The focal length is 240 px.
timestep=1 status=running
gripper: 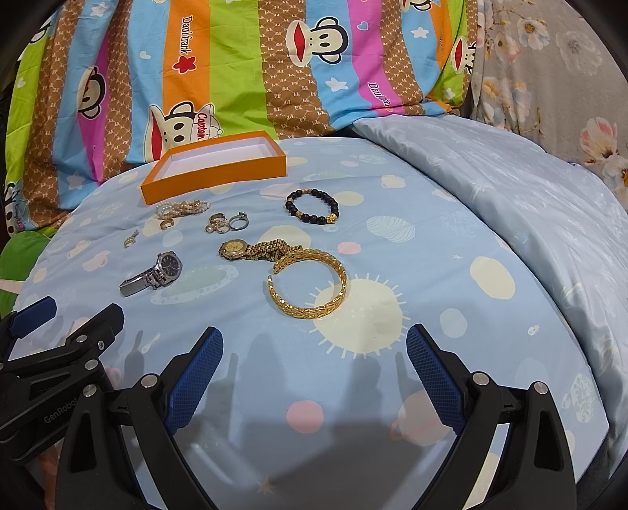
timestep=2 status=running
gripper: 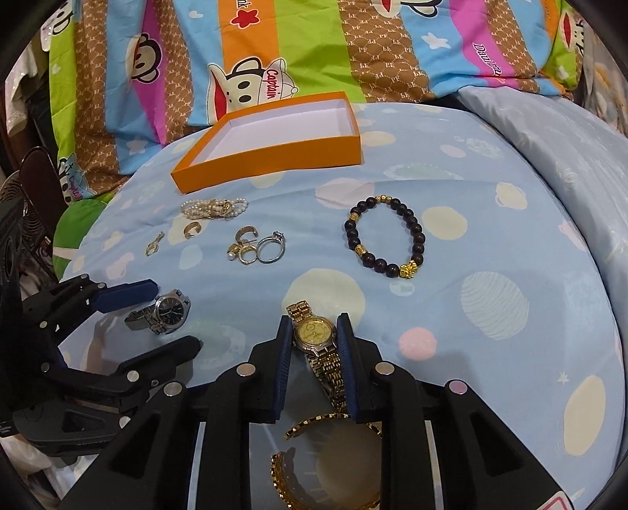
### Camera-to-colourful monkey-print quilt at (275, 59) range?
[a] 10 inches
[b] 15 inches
b

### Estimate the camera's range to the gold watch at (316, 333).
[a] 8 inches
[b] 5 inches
b

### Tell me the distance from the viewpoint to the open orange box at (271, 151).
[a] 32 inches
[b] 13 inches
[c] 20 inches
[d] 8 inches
d

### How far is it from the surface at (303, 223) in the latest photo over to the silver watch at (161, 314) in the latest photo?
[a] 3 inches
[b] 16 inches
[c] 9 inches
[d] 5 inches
d

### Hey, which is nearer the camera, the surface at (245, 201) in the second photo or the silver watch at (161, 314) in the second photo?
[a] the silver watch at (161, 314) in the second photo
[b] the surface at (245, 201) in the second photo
a

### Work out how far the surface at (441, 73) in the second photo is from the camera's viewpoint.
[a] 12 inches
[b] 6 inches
a

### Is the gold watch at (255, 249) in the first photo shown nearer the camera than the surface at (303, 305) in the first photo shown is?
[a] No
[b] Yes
a

